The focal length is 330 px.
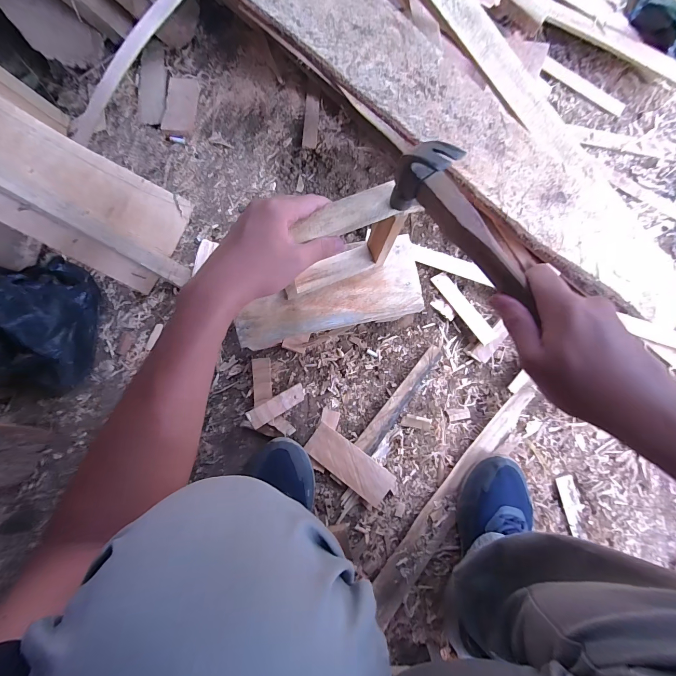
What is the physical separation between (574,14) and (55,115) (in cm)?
93.8

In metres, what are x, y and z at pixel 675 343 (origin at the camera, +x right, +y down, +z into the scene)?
(0.610, 0.011, 0.588)

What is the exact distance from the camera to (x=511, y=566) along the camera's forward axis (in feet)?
1.29

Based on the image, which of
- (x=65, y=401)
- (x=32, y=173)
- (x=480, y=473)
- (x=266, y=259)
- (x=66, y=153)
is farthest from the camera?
(x=65, y=401)

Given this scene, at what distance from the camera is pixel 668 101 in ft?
1.99

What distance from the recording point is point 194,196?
605 mm

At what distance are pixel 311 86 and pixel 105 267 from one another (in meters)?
0.49

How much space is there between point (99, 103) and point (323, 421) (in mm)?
622

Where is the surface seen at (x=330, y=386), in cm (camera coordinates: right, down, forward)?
(-1.2, 8.5, 57.2)

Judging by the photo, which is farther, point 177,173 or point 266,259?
point 177,173

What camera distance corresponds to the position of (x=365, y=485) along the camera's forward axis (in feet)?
1.75

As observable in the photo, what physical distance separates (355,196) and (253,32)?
22.14 inches

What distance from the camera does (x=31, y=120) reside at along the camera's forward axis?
39.5cm

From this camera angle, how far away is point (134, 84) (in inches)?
24.34

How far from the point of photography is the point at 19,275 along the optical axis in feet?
1.77

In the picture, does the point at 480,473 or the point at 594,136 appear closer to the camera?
the point at 480,473

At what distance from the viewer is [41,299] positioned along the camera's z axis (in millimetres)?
498

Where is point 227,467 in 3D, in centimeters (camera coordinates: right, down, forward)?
(-19.1, 22.3, 56.2)

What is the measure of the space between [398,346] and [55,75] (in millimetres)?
810

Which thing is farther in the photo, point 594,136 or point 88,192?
point 594,136

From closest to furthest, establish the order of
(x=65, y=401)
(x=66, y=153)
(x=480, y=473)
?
(x=66, y=153) < (x=480, y=473) < (x=65, y=401)

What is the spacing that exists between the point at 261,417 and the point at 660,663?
45.8 centimetres

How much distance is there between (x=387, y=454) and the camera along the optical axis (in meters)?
0.56
